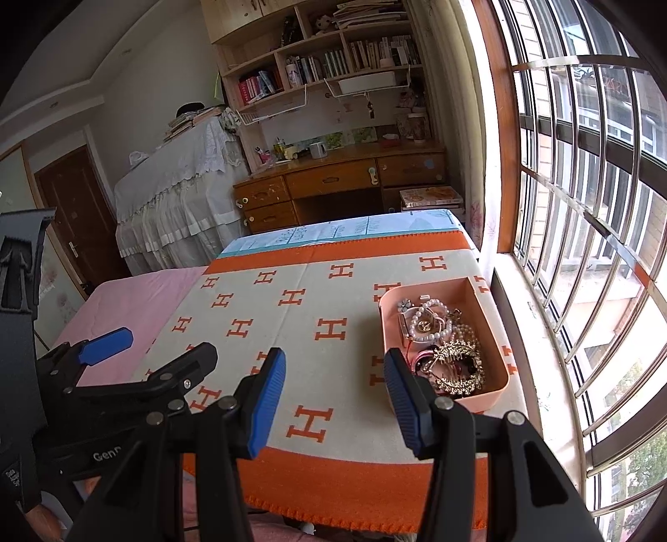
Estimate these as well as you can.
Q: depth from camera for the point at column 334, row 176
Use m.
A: 1.218 m
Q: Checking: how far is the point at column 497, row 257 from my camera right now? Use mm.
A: 948 mm
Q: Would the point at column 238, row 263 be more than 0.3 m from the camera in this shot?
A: Yes
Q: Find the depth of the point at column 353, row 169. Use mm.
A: 1172 mm
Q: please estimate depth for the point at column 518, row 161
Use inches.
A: 27.1 in
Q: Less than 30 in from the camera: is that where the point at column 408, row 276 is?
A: Yes
